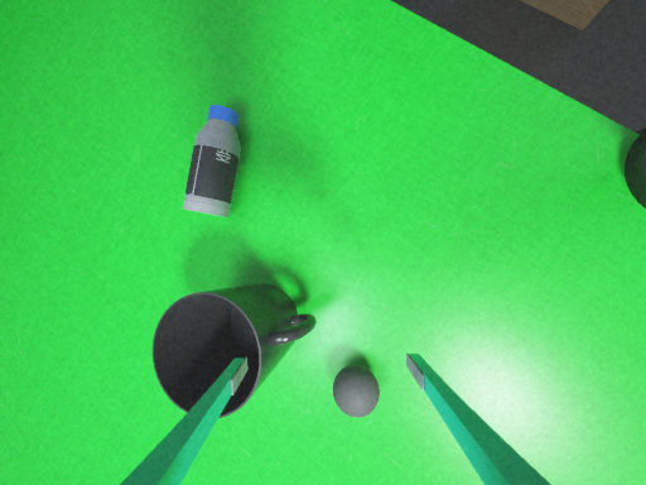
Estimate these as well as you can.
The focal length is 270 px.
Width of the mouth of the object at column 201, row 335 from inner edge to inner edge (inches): 3.5 in
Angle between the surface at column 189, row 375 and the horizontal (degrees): 88°
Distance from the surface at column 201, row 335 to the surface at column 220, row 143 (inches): 7.4 in
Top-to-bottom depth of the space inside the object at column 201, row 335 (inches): 3.9 in
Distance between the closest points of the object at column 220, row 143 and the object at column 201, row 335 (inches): 2.9 in
